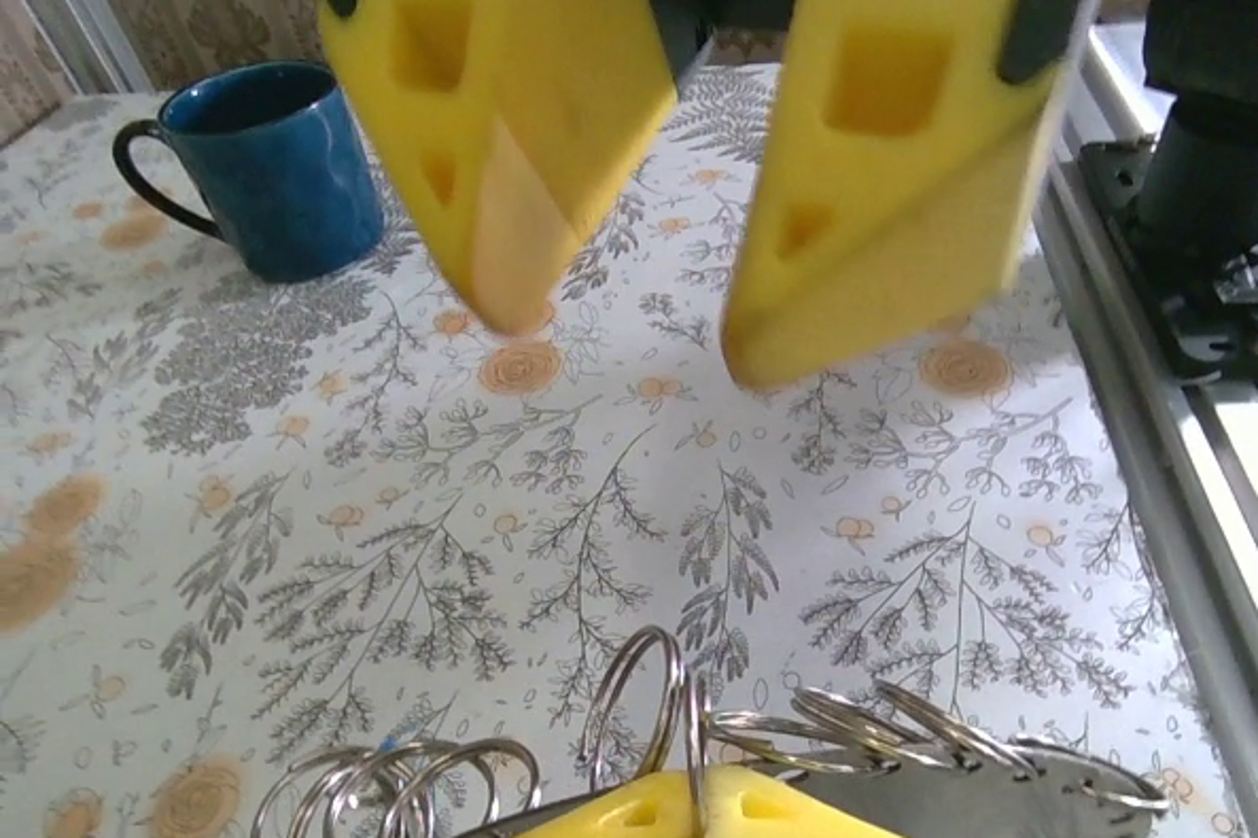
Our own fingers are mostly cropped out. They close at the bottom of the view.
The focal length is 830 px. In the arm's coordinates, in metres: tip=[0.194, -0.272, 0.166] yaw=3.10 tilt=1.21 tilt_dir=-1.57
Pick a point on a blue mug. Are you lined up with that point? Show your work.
Blue mug: pixel (266, 143)
Going straight down, the gripper lands: below the picture
Offset right in the picture ≈ -0.208 m
Offset up in the picture ≈ 0.355 m
Picture right, in the arm's axes = (cos(yaw), sin(yaw)) = (cos(3.10), sin(3.10)) = (-0.999, 0.042)
Picture up, in the arm's axes = (-sin(yaw), cos(yaw)) = (-0.042, -0.999)
Move = offset right × picture right + offset up × picture up = -0.208 × (-0.999, 0.042) + 0.355 × (-0.042, -0.999) = (0.193, -0.363) m
Target = tip + move = (0.194, -0.272) + (0.193, -0.363) = (0.387, -0.635) m
Distance to move = √(0.193² + (-0.363)²) = 0.411 m
Lined up (within 0.02 m)? 0.411 ≥ 0.02, so no
